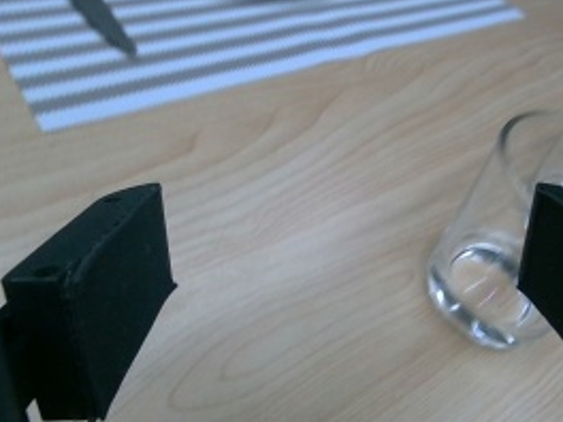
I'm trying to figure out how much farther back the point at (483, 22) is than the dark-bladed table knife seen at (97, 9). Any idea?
0.100 m
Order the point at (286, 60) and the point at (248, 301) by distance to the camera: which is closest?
The point at (248, 301)
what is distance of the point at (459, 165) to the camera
0.288 m
